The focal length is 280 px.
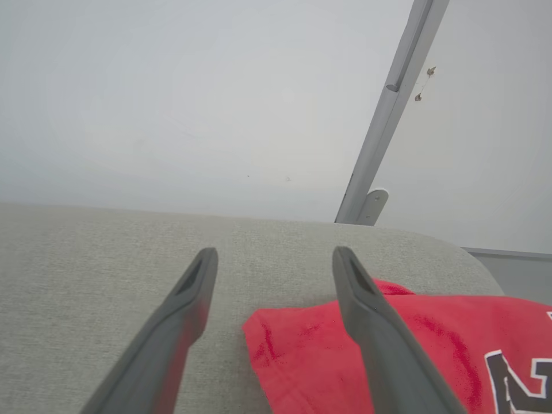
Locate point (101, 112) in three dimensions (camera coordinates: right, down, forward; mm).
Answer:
(-252, -137, 398)

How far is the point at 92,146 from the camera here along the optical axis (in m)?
0.433

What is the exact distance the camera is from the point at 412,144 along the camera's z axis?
0.529 m

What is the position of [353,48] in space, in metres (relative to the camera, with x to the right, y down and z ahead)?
(0.101, -0.208, 0.368)

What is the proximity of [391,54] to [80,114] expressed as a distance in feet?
1.461

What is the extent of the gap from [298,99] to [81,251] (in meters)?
0.333

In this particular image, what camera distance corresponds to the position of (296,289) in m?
0.274

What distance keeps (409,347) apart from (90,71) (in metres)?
0.452

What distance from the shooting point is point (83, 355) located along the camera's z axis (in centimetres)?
20.8

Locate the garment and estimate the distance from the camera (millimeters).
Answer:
(436, 339), 189 millimeters

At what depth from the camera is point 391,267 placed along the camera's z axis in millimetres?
313

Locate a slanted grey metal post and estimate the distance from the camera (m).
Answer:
(389, 114), 0.465 m

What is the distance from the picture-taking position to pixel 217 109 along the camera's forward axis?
1.348ft

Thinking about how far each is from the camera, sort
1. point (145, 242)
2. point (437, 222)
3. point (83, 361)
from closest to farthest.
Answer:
point (83, 361) < point (145, 242) < point (437, 222)

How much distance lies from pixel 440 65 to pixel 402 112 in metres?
0.083

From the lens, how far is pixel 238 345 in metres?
0.228

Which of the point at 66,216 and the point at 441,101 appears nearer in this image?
the point at 66,216

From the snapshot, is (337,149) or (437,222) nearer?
(337,149)

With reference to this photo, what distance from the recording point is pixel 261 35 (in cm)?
34.7
